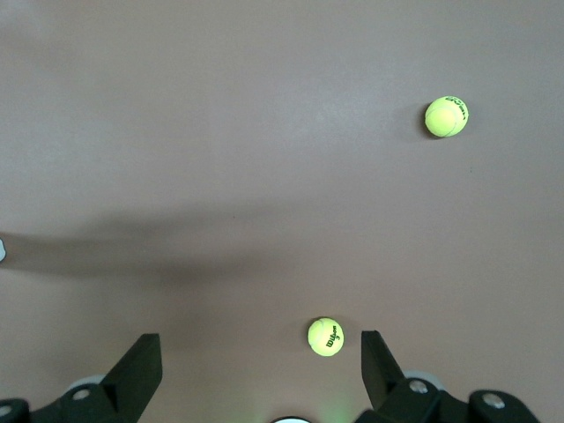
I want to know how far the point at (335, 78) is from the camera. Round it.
It's roughly 60cm from the lens.
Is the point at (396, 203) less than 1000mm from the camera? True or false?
true
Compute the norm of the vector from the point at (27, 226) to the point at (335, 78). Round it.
It's about 65cm.
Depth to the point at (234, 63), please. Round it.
Approximately 60cm.
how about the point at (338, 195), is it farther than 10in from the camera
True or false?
true
